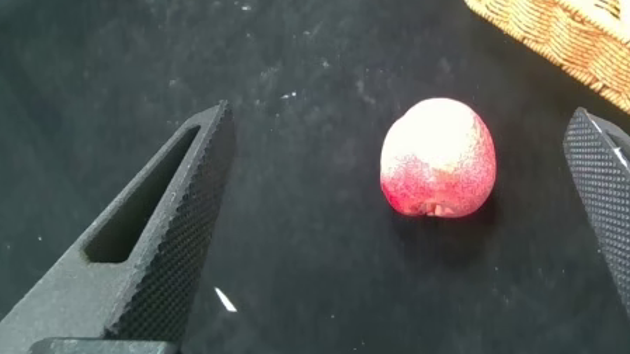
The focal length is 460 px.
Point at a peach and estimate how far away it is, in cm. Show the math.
Position in the image: (439, 159)
Edges: (439, 97), (439, 217)
Size in the image = 217 - 97 = 120 px
Real size ≈ 6.9 cm
Depth = focal length * real size / size in the image = 460 * 6.9 / 120 = 26.4 cm
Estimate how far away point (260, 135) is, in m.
0.34
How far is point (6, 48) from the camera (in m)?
0.42
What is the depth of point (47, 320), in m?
0.07
